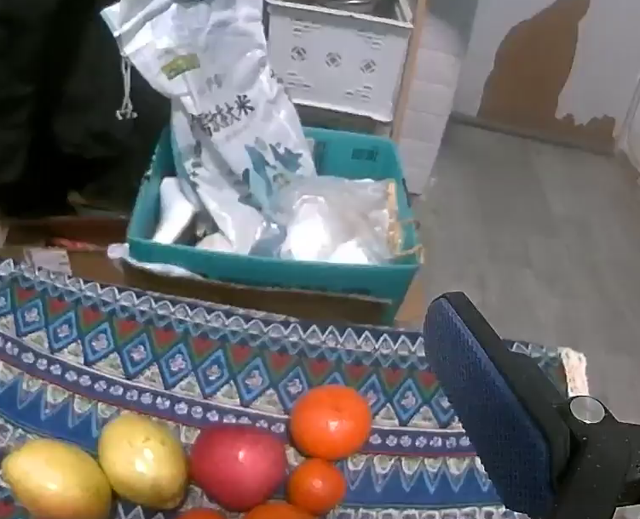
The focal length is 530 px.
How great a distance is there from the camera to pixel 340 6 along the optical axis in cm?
79.1

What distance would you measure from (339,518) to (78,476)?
206mm

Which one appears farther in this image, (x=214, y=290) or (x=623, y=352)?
(x=623, y=352)

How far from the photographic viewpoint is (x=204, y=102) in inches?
23.46

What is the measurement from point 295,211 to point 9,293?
346mm

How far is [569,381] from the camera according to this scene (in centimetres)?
48.8

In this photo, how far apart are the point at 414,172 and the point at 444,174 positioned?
200 mm

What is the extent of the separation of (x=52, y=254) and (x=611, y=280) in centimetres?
128.9

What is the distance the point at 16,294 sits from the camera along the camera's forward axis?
17.51 inches

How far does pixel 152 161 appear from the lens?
71.8 cm

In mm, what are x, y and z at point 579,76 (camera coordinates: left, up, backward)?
(-895, 548, -1536)

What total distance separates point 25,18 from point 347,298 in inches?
20.62

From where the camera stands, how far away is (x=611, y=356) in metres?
1.058

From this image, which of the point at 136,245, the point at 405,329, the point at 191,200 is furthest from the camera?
the point at 191,200

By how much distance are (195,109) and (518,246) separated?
97.2cm

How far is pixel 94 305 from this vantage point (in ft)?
1.526

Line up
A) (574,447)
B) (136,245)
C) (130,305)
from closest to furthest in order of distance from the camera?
(574,447)
(130,305)
(136,245)

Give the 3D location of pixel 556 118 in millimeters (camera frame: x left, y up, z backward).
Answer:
(-835, 435, -1650)

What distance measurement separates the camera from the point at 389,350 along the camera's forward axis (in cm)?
50.0

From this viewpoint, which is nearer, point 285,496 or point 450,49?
point 285,496

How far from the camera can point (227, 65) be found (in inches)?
25.22

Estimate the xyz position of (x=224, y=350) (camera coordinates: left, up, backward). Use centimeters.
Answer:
(8.4, -8.4, -47.0)
